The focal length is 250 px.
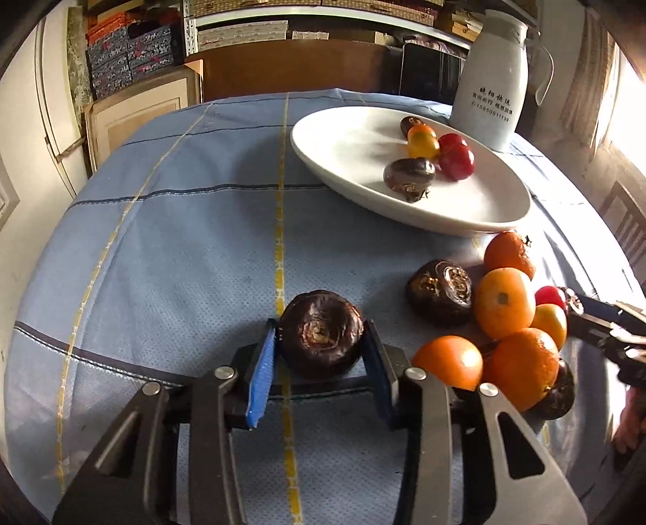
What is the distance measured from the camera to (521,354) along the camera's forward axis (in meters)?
0.081

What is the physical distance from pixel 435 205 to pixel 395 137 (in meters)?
0.152

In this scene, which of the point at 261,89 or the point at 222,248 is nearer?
the point at 222,248

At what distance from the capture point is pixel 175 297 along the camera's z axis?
13.6 cm

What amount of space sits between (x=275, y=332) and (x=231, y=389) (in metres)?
0.044

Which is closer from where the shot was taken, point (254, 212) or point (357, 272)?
point (357, 272)

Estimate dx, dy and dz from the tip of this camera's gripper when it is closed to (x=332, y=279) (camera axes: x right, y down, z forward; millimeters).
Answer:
(8, -27, 20)

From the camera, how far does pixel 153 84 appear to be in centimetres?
66.1

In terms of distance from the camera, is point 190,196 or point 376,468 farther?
point 190,196

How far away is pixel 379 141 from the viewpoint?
27.3cm

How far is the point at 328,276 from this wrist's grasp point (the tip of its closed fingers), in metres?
0.036

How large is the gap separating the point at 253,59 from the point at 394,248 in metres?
1.083

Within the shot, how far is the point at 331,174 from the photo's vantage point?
0.513 feet

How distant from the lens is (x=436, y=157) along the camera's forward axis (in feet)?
0.723

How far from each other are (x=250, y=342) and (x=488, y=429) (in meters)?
0.114

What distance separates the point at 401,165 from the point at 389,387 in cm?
15.5

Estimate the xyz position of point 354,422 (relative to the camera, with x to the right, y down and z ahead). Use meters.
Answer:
(0.016, 0.073, 0.099)

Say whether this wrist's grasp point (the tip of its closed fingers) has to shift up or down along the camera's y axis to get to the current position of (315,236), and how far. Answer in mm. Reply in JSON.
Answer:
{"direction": "up", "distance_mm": 55}

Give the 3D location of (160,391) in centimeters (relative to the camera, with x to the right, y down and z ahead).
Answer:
(-5.3, 4.2, 6.2)

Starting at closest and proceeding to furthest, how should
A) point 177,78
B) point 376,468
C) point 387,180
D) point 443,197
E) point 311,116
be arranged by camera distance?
1. point 376,468
2. point 387,180
3. point 443,197
4. point 311,116
5. point 177,78

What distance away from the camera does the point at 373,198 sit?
0.145 meters

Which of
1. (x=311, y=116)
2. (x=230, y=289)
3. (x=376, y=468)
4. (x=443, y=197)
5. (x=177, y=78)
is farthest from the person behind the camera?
(x=177, y=78)

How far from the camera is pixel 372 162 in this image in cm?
23.4

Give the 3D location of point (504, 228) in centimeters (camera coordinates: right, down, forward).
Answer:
(12.9, -2.6, 13.7)

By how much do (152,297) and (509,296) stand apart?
216mm

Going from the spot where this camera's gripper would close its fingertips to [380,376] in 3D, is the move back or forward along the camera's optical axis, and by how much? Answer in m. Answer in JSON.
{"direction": "back", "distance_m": 0.049}

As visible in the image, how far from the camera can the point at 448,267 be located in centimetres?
13.3
